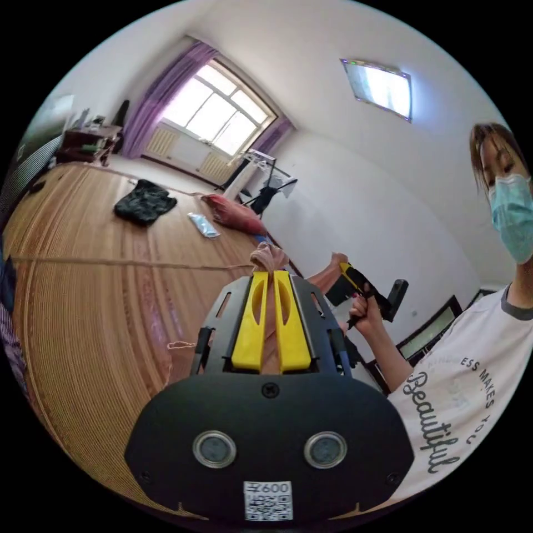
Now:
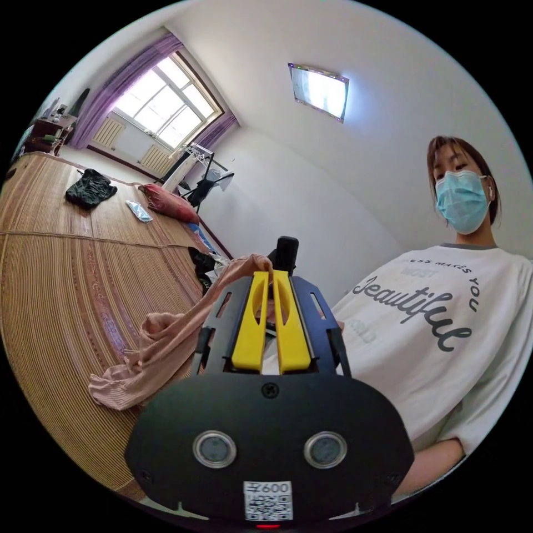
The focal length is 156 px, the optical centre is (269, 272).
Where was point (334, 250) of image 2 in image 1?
[405, 265]
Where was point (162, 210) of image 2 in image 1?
[229, 223]
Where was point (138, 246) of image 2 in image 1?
[205, 270]
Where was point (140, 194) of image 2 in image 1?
[203, 205]
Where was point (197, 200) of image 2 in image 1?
[260, 208]
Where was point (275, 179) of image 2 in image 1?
[341, 184]
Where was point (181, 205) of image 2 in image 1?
[248, 217]
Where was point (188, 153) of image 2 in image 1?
[248, 160]
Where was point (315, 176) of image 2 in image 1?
[382, 181]
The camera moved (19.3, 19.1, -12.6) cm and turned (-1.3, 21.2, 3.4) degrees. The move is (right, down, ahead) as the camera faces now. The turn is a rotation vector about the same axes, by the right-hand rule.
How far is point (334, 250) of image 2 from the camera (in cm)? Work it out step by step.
Same point in image 1: (405, 265)
Lens distortion: too large to triangulate
Estimated depth ≈ 363.9 cm
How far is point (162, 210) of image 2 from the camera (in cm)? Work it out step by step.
Same point in image 1: (229, 223)
Lens distortion: too large to triangulate
Estimated depth ≈ 146.1 cm
